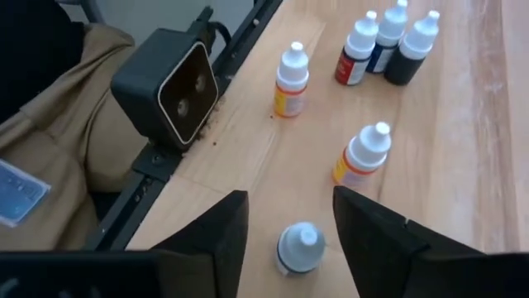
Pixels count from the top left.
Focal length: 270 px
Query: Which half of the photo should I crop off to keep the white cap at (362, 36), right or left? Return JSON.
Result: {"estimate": "left"}
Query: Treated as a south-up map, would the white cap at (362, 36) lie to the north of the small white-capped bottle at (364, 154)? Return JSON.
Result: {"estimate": "no"}
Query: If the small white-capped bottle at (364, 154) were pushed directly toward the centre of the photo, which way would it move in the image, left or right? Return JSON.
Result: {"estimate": "left"}
